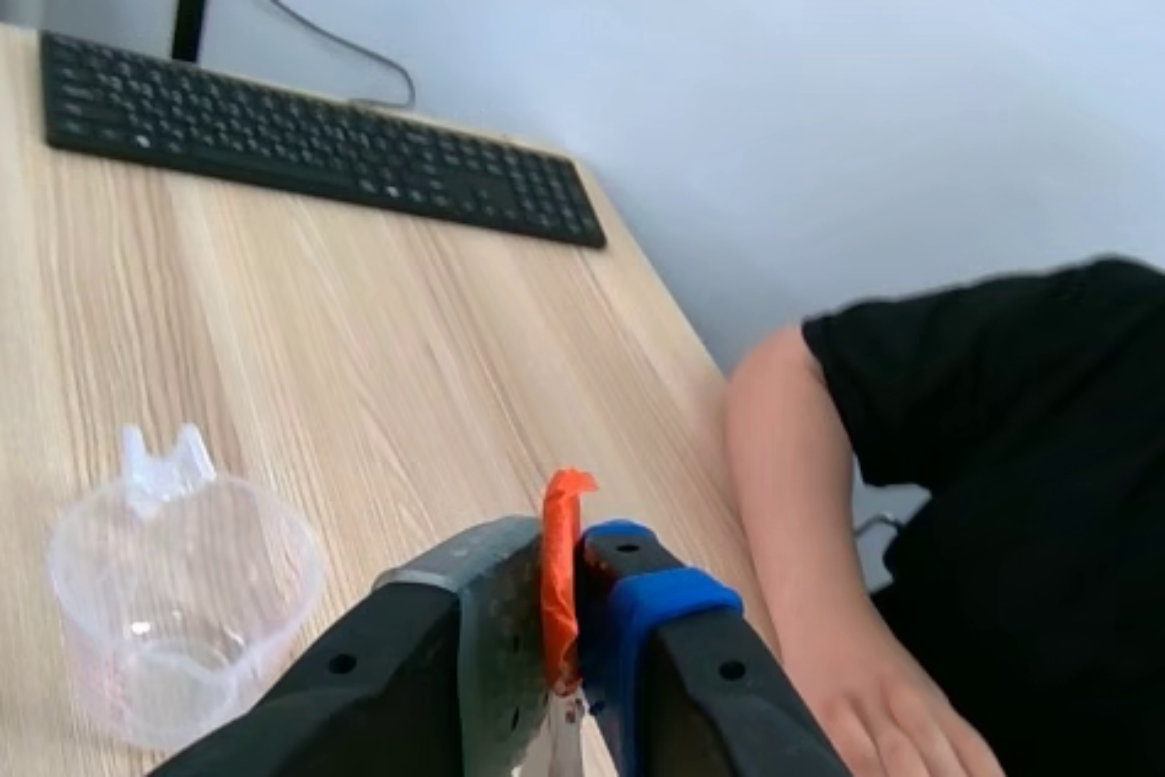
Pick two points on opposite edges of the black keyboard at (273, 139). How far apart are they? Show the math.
True span: about 40.7 cm
Endpoints: (43, 88), (592, 210)
Span in pixels = sqrt((592 - 43)^2 + (210 - 88)^2) = 562 px
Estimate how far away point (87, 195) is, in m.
0.584
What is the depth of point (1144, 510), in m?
0.564
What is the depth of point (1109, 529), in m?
0.575
